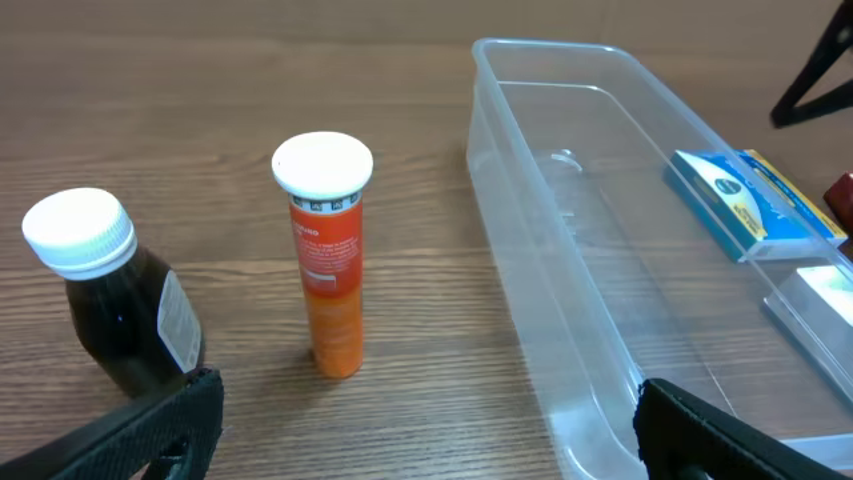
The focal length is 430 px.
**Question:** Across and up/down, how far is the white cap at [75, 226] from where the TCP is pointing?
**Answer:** 0.122 m left, 0.012 m up.

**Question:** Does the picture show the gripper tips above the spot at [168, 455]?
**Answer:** Yes.

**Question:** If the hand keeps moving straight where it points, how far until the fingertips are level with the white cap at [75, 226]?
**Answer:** 0.065 m.

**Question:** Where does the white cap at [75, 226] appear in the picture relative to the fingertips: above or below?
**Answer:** Above.

